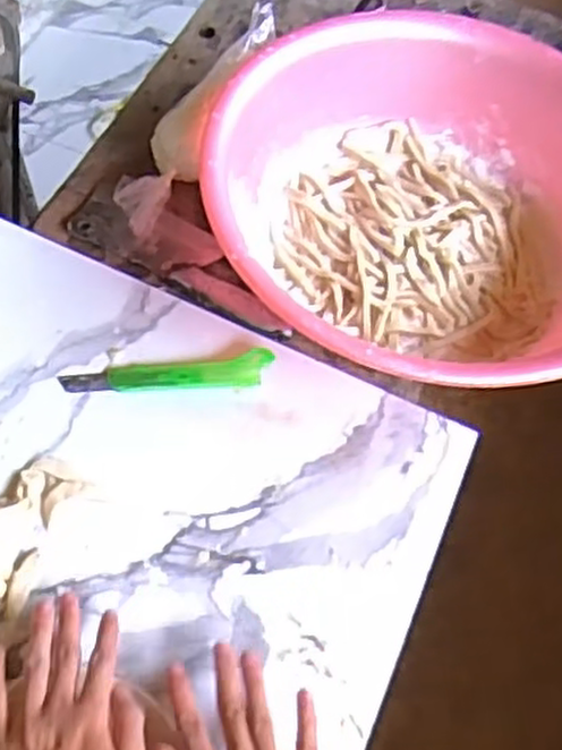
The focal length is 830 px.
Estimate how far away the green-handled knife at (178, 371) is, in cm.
72.5
